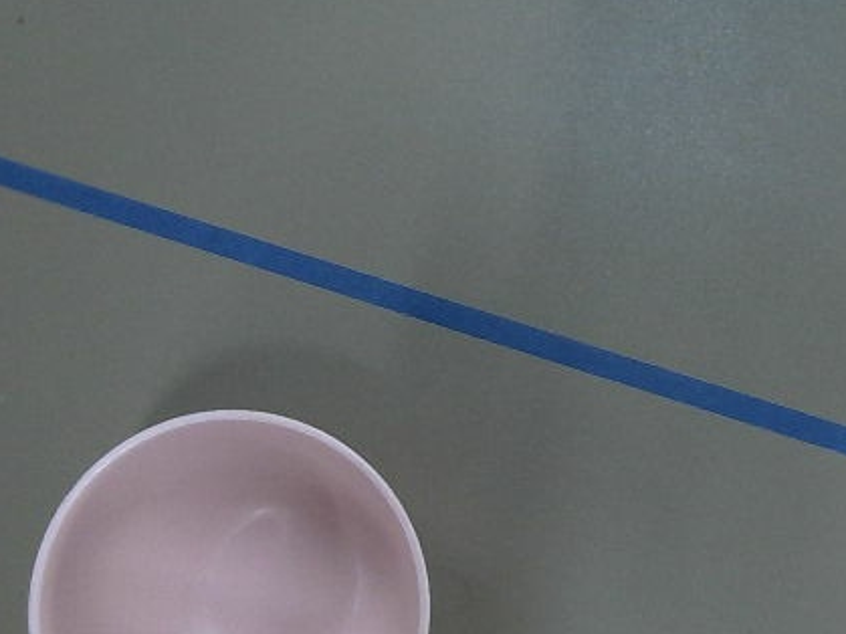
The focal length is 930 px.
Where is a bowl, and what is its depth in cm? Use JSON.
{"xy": [229, 590], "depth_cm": 33.0}
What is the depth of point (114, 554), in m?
0.304
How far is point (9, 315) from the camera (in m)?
0.345
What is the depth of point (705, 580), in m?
0.343
